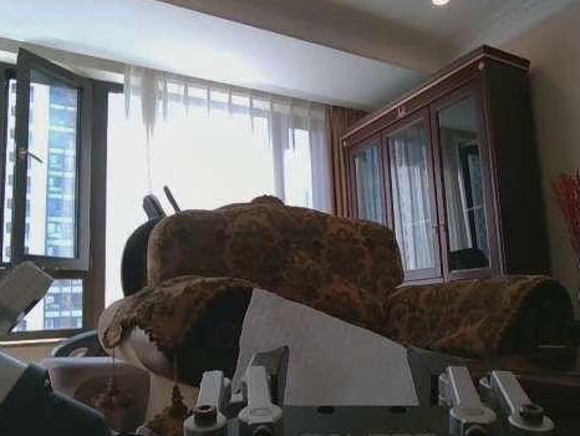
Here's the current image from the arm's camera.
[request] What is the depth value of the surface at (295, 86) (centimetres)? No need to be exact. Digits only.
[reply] 374
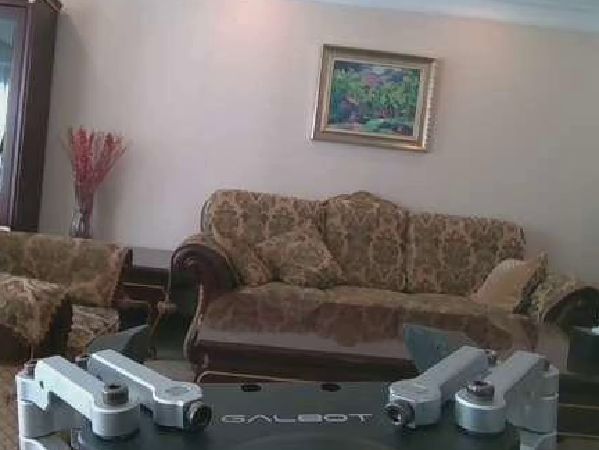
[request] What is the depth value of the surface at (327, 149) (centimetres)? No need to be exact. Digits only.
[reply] 366
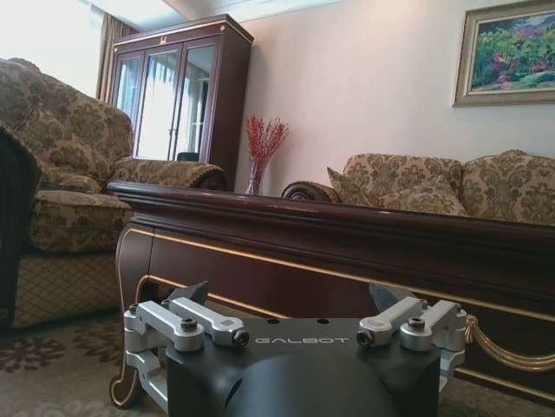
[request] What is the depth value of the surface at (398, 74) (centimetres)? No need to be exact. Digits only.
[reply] 247
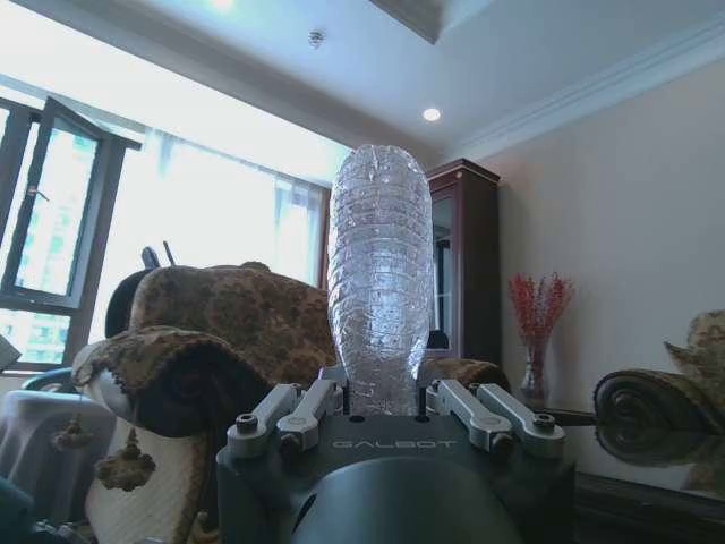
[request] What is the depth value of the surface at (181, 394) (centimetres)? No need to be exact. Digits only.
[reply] 88
